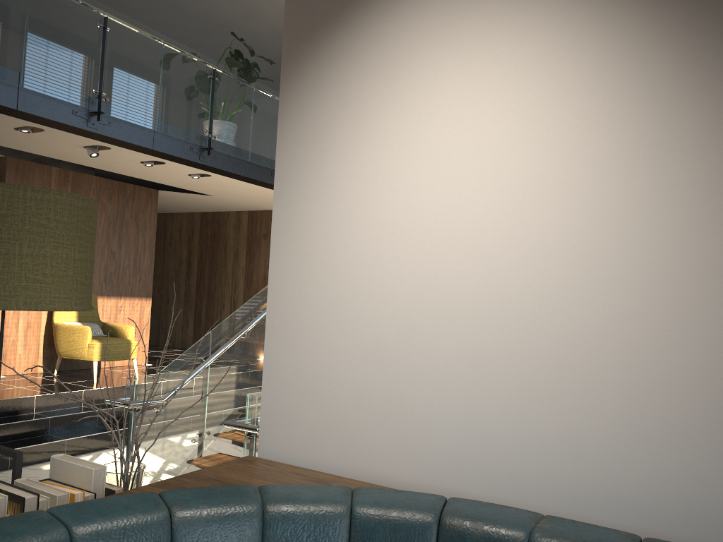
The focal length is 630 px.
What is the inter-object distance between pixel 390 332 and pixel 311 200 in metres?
0.41

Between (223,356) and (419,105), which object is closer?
(419,105)

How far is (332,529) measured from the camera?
1.19m

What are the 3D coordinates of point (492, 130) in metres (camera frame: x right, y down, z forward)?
(0.29, -0.33, 1.38)

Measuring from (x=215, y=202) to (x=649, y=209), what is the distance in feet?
32.9

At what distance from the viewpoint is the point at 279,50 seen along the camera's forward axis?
11819 mm

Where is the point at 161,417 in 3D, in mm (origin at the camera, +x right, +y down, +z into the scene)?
(-1547, 1066, 4839)

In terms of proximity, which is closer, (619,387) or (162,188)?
(619,387)

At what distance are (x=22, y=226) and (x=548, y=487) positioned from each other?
4.34 feet

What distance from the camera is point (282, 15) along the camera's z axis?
10333mm

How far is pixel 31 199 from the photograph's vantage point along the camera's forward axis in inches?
58.9

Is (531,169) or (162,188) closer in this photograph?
(531,169)

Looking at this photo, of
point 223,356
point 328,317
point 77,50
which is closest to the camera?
point 328,317

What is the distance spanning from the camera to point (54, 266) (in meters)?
1.54

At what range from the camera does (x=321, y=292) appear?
1.59 meters

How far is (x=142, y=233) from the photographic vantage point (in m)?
9.46

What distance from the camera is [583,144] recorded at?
1.28m

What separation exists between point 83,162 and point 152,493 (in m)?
7.49

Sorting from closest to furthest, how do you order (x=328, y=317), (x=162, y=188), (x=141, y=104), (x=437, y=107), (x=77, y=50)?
(x=437, y=107) → (x=328, y=317) → (x=77, y=50) → (x=141, y=104) → (x=162, y=188)

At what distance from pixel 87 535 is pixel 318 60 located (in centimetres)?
121

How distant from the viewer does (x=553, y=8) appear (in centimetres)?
133

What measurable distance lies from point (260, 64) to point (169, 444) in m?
9.54

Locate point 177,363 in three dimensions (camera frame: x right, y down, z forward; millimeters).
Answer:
(-1457, 667, 4959)
